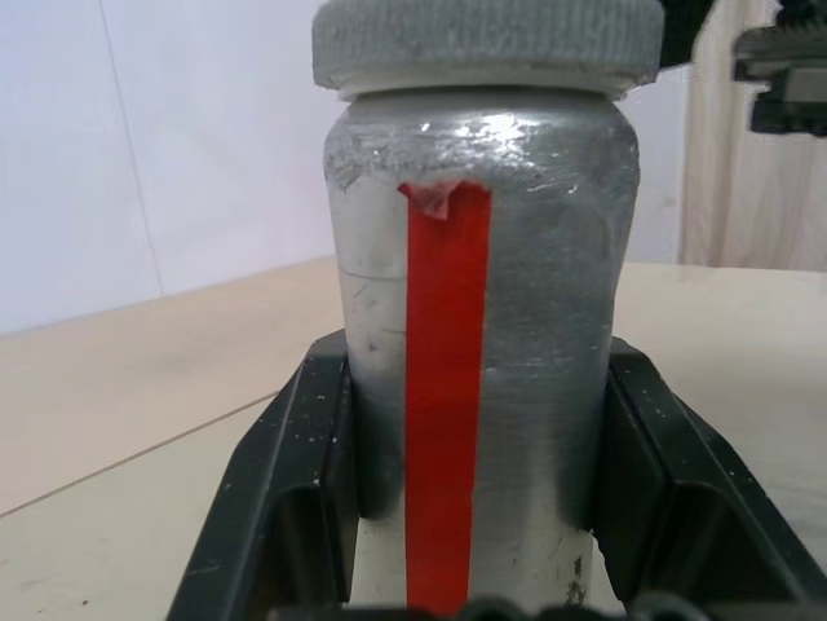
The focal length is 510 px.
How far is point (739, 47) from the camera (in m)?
0.117
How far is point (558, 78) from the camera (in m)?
0.058
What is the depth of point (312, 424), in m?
0.065
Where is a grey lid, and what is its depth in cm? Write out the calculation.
Position in the image: (375, 45)
Endpoints: (313, 49), (659, 49)
Apparent span = 659 - 313 = 346 px
Real span ≈ 4.3 cm
Depth = focal length * real span / apparent span = 510 * 4.3 / 346 = 6.3 cm
